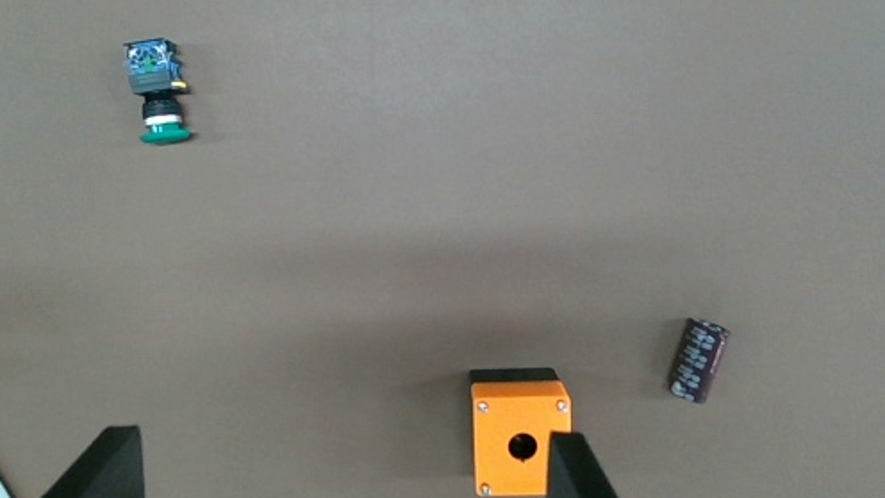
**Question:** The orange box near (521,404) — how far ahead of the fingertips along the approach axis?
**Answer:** The orange box near (521,404): 0.338 meters.

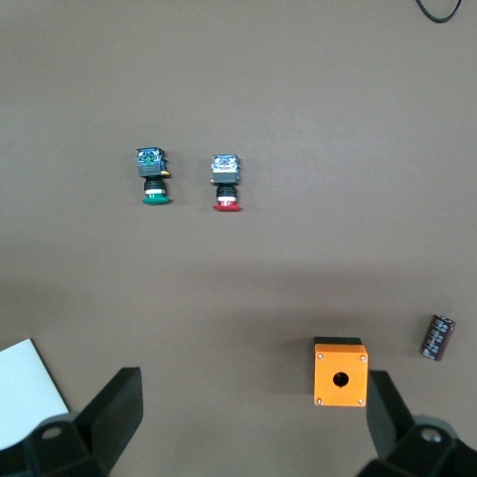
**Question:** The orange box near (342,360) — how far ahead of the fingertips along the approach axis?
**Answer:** The orange box near (342,360): 0.351 meters.

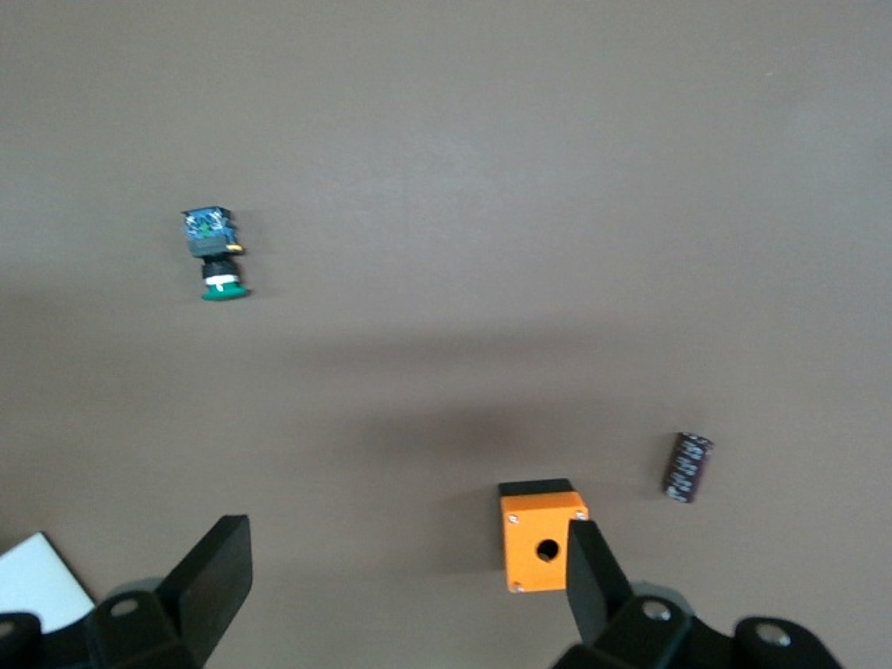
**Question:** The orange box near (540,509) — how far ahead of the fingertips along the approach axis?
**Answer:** The orange box near (540,509): 0.297 meters.

